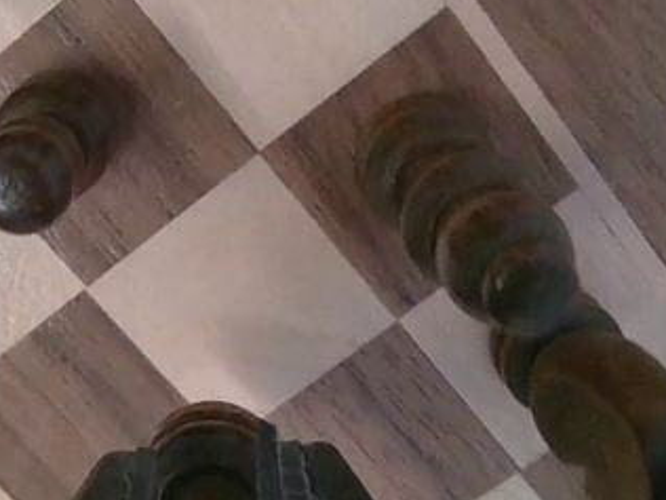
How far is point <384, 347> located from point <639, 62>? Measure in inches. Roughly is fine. Approximately 2 inches
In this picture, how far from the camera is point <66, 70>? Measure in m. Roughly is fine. Approximately 0.11 meters
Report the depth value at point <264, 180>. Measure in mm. Approximately 118 millimeters
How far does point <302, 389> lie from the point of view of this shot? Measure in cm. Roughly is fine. Approximately 13 centimeters
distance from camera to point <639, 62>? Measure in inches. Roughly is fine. Approximately 5 inches
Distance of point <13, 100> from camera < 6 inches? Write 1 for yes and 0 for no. 1
